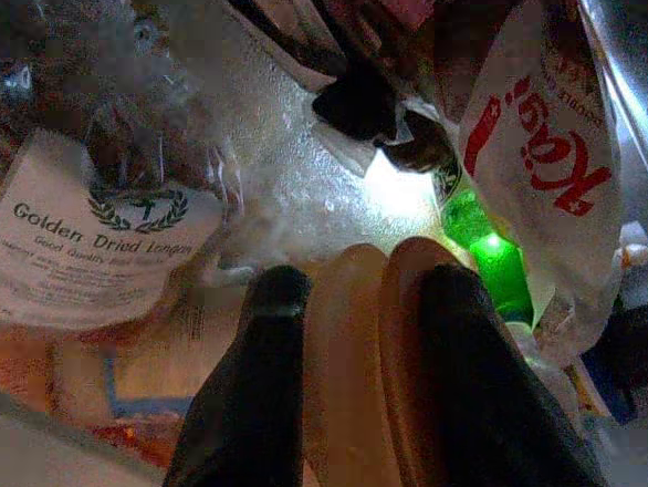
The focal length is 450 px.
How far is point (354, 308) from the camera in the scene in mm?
84

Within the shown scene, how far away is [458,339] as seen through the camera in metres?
0.07

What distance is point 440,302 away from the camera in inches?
3.08

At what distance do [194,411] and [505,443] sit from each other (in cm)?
4.4

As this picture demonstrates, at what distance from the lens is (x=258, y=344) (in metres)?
0.07

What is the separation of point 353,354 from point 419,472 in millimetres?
22

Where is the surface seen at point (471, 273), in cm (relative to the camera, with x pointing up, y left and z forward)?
(-0.6, -2.8, 8.6)

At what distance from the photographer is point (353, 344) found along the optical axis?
7.9 cm

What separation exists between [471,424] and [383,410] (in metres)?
0.02

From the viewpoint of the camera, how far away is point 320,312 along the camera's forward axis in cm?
8.2

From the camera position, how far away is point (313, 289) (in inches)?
3.45

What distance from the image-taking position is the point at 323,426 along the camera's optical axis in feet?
0.24

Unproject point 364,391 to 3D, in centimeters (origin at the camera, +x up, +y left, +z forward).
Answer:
(-2.5, -0.7, 7.5)

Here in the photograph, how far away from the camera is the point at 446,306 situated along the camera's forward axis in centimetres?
7.7

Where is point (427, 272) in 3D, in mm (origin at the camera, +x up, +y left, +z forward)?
(-6, -21, 90)
